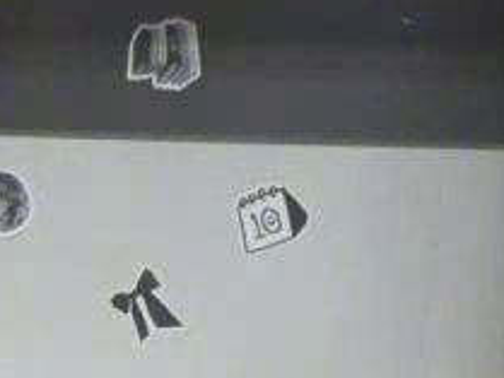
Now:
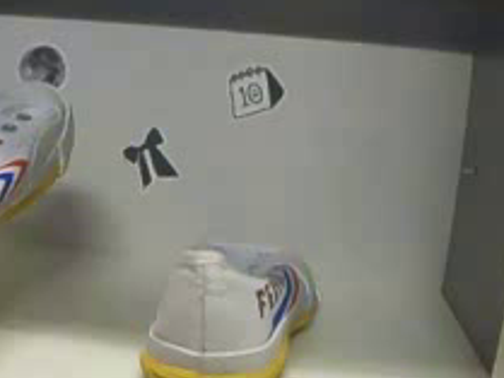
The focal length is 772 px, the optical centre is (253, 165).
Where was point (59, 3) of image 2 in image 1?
[14, 116]
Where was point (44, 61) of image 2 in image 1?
[2, 191]
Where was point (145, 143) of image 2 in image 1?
[137, 288]
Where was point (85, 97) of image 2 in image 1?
[57, 234]
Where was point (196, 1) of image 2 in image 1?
[186, 105]
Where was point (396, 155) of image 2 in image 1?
[456, 286]
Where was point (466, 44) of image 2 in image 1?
out of view
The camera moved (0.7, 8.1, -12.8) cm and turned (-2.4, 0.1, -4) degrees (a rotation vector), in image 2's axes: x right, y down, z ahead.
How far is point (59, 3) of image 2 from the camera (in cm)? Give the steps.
Match in image 1: (14, 116)
Lens distortion: too large to triangulate
Depth by eye ≈ 58.3 cm
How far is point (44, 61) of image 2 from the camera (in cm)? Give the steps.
Match in image 1: (2, 191)
Lens distortion: too large to triangulate
Depth by eye ≈ 58.9 cm
